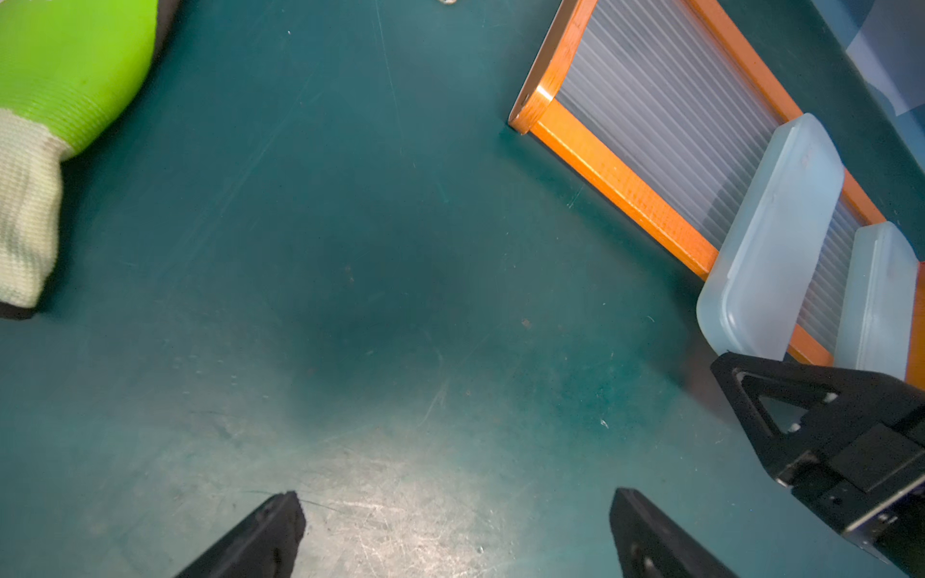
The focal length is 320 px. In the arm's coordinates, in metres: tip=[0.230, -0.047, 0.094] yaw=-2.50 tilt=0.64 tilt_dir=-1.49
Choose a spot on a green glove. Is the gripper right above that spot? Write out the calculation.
Green glove: at (75, 46)
Where the gripper would land: (401, 423)
Gap right in the image: about -0.125 m
Gap up in the image: about 0.145 m
Image right, in the arm's axes = (cos(yaw), sin(yaw)) = (cos(-2.50), sin(-2.50)) = (-0.801, -0.598)
Image up, in the arm's axes = (-sin(yaw), cos(yaw)) = (0.598, -0.801)
Move = gap right * image right + gap up * image up = -0.125 * (-0.801, -0.598) + 0.145 * (0.598, -0.801) = (0.187, -0.041) m
Target = tip + move = (0.230, -0.047) + (0.187, -0.041) = (0.417, -0.088) m
Length of the move = sqrt(0.187^2 + (-0.041)^2) = 0.191 m
Lined up (within 0.02 m)? 0.191 >= 0.02, so no
